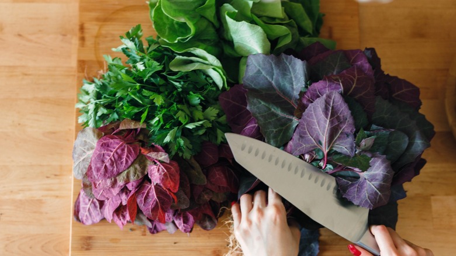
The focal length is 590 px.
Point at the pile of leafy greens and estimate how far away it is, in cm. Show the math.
Location: (335, 120)
Edge pixels: (246, 72), (421, 165)
Apparent size = sqrt((421 - 246)^2 + (165 - 72)^2) = 198 px
Real size ≈ 21.5 cm
Depth = focal length * real size / apparent size = 590 * 21.5 / 198 = 64.1 cm
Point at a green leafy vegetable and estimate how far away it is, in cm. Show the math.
Location: (159, 94)
Edge pixels: (85, 81), (224, 114)
Apparent size = sqrt((224 - 85)^2 + (114 - 81)^2) = 143 px
Real size ≈ 16.1 cm
Depth = focal length * real size / apparent size = 590 * 16.1 / 143 = 66.4 cm
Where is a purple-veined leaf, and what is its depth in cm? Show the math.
Location: (275, 93)
Edge pixels: (273, 55), (276, 146)
Apparent size = sqrt((276 - 273)^2 + (146 - 55)^2) = 91 px
Real size ≈ 10.0 cm
Depth = focal length * real size / apparent size = 590 * 10.0 / 91 = 64.8 cm
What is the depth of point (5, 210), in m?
0.74
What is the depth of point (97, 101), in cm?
67.7
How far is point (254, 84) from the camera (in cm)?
65.3
